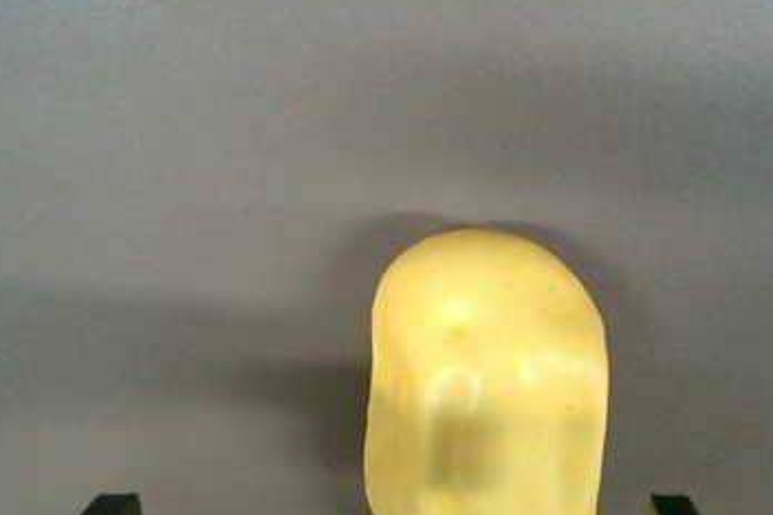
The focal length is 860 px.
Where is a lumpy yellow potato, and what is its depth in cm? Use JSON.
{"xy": [490, 379], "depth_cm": 17.1}
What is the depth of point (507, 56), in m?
0.20
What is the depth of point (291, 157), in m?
0.21
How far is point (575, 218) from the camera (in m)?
0.21
